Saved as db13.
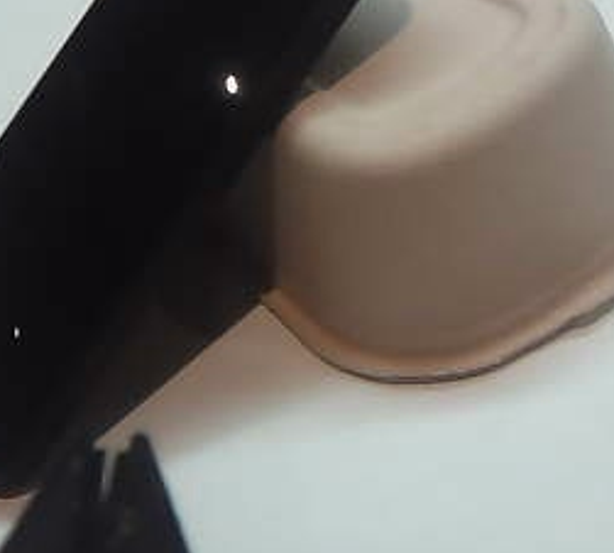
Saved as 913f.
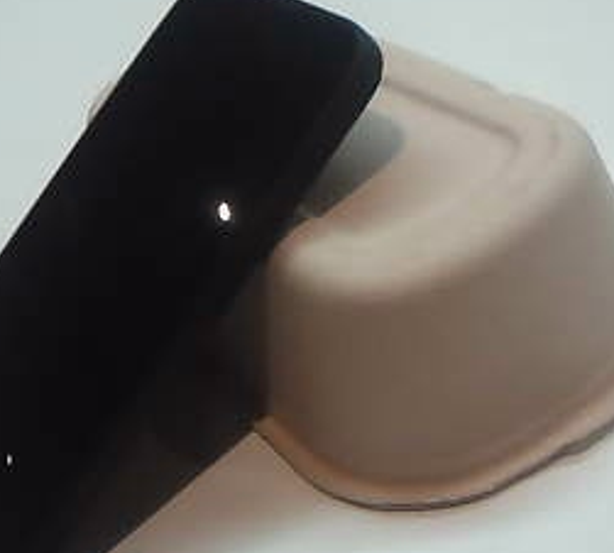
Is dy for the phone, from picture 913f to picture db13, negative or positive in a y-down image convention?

Negative

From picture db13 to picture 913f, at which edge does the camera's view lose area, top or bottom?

Bottom

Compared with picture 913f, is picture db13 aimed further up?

No

